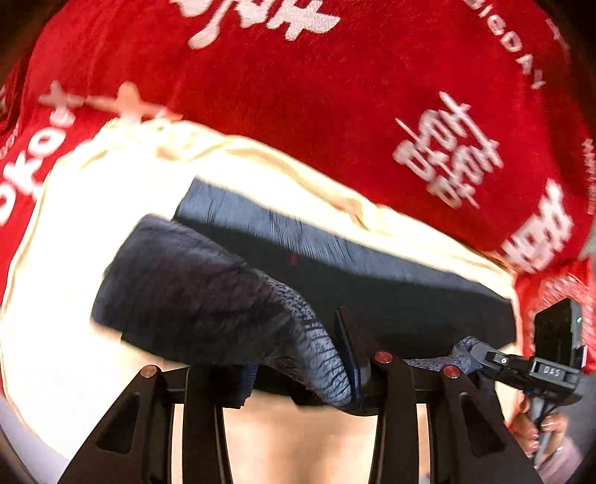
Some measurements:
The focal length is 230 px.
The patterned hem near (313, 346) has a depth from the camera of 3.0 inches.
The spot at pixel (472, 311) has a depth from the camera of 13.1 inches.
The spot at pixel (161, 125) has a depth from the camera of 8.3 inches.
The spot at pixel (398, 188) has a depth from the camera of 12.0 inches.
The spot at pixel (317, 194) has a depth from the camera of 11.7 inches.
